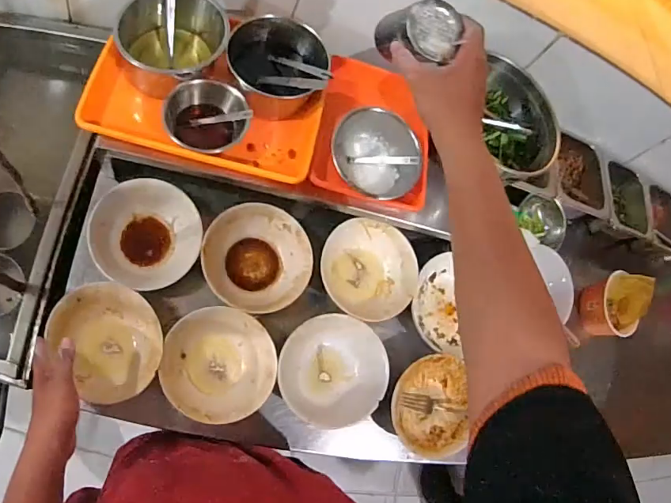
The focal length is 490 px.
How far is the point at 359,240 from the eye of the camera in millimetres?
770

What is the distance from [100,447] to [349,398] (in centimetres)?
101.7

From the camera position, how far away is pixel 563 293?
2.814 ft

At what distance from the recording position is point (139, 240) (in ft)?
2.160

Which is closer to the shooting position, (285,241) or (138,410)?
(138,410)

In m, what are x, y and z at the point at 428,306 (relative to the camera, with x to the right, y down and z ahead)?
(0.153, 0.090, 0.790)

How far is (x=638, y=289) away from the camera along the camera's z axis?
2.859 ft

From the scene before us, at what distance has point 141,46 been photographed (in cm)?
63.9

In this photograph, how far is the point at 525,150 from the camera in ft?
2.458

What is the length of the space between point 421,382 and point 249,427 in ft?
0.912

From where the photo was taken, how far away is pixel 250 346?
674 millimetres

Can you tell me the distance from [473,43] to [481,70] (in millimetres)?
30

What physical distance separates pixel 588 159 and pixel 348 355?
0.703m

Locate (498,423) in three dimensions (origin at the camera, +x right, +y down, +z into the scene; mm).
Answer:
(139, 142, 374)

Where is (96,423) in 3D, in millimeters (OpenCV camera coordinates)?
(-692, 519, 1257)

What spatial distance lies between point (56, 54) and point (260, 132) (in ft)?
2.004

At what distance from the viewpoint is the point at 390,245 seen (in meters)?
0.775

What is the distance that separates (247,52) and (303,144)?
0.676 ft

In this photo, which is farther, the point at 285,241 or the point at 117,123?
the point at 285,241

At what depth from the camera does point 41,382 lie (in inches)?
17.62
